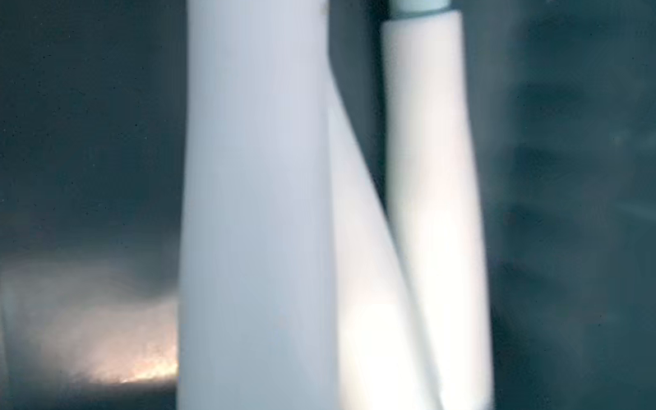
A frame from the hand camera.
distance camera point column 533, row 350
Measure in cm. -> 16.3 centimeters
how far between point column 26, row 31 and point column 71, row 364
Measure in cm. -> 7.1 centimeters
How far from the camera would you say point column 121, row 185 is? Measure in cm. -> 12.0 centimeters
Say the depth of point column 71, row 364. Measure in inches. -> 4.9 inches
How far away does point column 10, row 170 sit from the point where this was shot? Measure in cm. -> 10.9 centimeters
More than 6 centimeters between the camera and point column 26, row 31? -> yes
